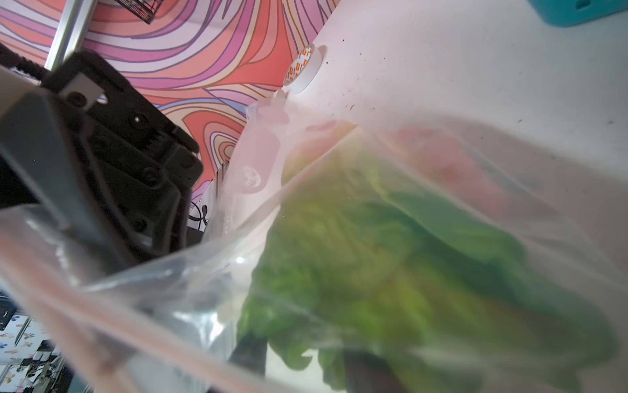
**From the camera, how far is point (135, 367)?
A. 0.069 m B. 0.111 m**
A. 0.069 m

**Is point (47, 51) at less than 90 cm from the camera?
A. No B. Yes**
B. Yes

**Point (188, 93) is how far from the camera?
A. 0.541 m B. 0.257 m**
A. 0.541 m

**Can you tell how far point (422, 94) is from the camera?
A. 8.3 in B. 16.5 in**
A. 8.3 in

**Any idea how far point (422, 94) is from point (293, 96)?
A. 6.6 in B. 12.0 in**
B. 12.0 in

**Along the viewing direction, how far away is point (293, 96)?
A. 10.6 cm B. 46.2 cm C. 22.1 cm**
B. 46.2 cm

